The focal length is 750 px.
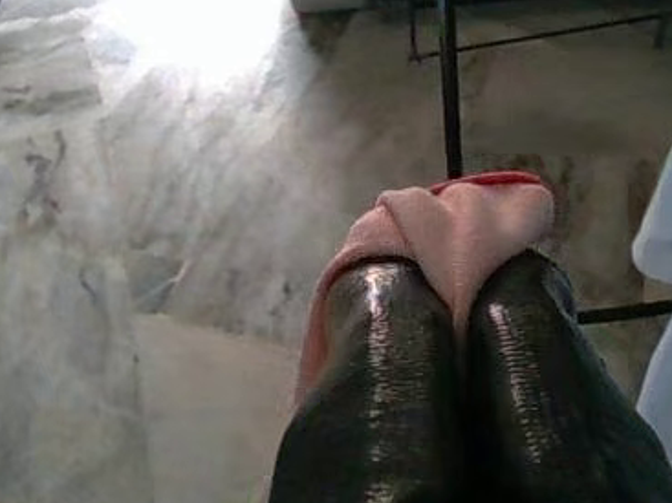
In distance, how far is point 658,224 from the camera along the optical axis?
504mm

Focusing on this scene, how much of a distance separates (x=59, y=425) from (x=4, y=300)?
0.200 meters

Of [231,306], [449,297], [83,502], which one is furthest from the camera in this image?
[231,306]

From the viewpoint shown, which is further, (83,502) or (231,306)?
(231,306)

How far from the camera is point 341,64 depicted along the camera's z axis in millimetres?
1208

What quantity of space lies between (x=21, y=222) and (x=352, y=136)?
46.3 cm

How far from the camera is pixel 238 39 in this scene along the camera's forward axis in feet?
4.203

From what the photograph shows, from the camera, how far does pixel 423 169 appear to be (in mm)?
1028

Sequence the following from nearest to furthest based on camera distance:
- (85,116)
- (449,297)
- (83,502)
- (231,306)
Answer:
(449,297) → (83,502) → (231,306) → (85,116)

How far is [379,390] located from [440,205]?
0.097 ft

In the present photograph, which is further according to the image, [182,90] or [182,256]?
[182,90]

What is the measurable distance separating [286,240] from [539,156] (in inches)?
14.52

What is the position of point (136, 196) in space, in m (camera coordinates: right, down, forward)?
(-0.268, -0.075, 1.038)

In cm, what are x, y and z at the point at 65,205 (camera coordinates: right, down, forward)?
(-36.2, -6.2, 103.7)

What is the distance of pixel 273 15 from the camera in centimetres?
132.3

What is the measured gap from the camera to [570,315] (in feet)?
0.254

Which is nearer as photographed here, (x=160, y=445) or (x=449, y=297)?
(x=449, y=297)

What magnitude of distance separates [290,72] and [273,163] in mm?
219

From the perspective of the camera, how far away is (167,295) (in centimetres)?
92.2

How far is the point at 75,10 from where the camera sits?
54.27 inches

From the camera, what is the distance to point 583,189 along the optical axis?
3.179 feet

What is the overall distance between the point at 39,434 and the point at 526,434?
0.846 meters

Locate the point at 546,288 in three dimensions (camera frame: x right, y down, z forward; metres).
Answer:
(0.021, 0.004, 0.074)
